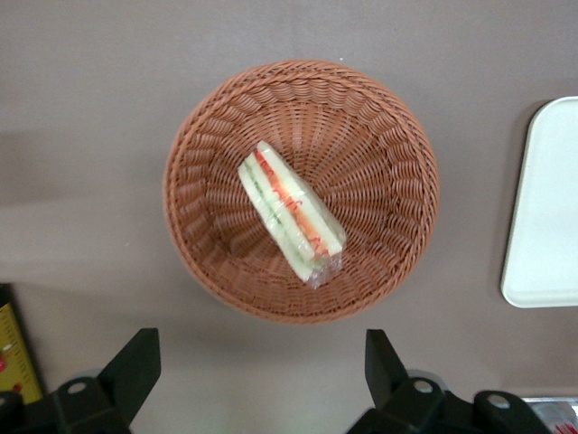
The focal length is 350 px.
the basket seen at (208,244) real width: 0.286 m
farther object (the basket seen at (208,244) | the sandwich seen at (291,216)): the basket
